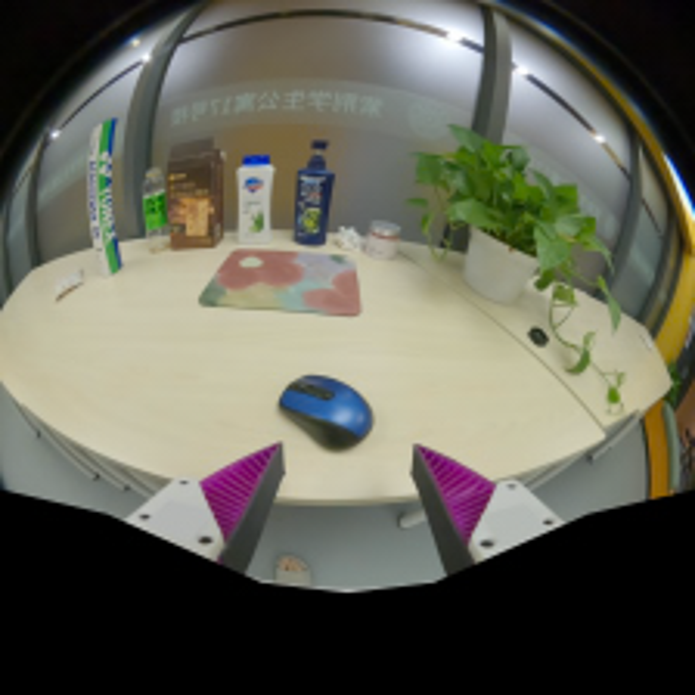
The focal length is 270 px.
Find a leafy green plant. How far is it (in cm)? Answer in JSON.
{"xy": [482, 184], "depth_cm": 38.9}
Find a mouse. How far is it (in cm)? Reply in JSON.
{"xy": [330, 411], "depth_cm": 23.3}
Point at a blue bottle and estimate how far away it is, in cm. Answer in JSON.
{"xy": [314, 184], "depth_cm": 46.6}
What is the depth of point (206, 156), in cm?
37.6
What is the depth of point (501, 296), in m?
0.498
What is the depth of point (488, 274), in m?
0.483
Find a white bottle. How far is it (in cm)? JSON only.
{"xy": [255, 178], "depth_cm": 44.3}
